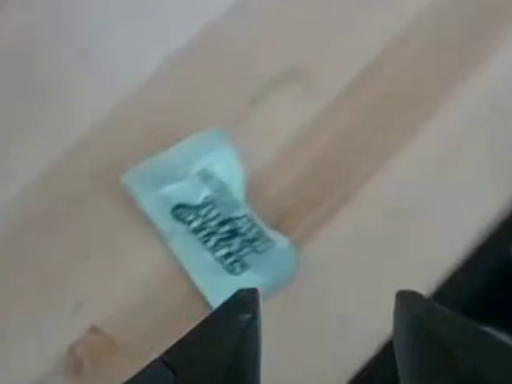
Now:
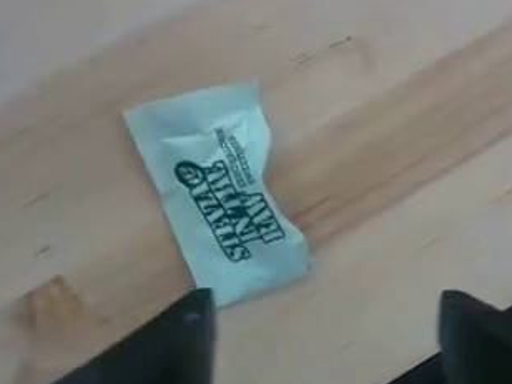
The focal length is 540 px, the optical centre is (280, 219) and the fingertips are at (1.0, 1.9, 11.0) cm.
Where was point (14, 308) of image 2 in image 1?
[61, 362]
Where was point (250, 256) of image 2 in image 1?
[248, 268]
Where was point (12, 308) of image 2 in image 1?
[59, 362]
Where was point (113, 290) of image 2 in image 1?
[141, 325]
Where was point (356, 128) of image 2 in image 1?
[310, 142]
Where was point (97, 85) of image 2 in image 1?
[90, 161]
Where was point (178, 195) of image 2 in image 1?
[179, 233]
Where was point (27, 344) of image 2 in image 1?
out of view
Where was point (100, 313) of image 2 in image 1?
[133, 348]
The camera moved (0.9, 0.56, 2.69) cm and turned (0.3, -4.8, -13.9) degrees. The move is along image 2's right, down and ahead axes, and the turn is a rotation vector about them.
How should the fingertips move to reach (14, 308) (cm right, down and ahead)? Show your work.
In image 1: (61, 362)
Lens distortion: small
Without the rotation = (61, 362) rotated by (-0.3, 4.8, 13.9) degrees = (84, 311)
Disparity in x = 84 - 14 = 70 px
Pixels from centre = 84 - 280 = -196 px
Depth = (focal length * move right - pixels from centre * move ahead) / disparity = (540 * 0.9 - (-196) * 2.69) / 70 = (486 - (-527.24)) / 70 = 1013.24 / 70 = 14.5 cm
Right of the camera = (x - centre x) * depth / focal length = (14 - 280) * 14.5 / 540 = -7.1 cm
Down from the camera = (y - centre y) * depth / focal length = (308 - 219) * 14.5 / 540 = 2.4 cm
From the fingertips = (right, down, depth) - fingertips = (-7.1, 2.4, 14.5) - (1.0, 1.9, 11.0) = (-8.1, 0.5, 3.5) cm
If I closed now, would that point be between the fingertips? no
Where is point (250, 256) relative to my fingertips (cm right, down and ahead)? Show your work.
In image 1: (248, 268)
Lens distortion: small
Without the rotation = (248, 268) rotated by (-0.3, 4.8, 13.9) degrees = (282, 267)
Disparity in x = 282 - 250 = 32 px
Pixels from centre = 282 - 280 = 2 px
Depth = (focal length * move right - pixels from centre * move ahead) / disparity = (540 * 0.9 - 2 * 2.69) / 32 = (486 - 5.38) / 32 = 480.62 / 32 = 15.0 cm
Right of the camera = (x - centre x) * depth / focal length = (250 - 280) * 15.0 / 540 = -0.8 cm
Down from the camera = (y - centre y) * depth / focal length = (256 - 219) * 15.0 / 540 = 1.0 cm
From the fingertips = (right, down, depth) - fingertips = (-0.8, 1.0, 15.0) - (1.0, 1.9, 11.0) = (-1.8, -0.9, 4.0) cm
If I closed now, would that point be between the fingertips? no
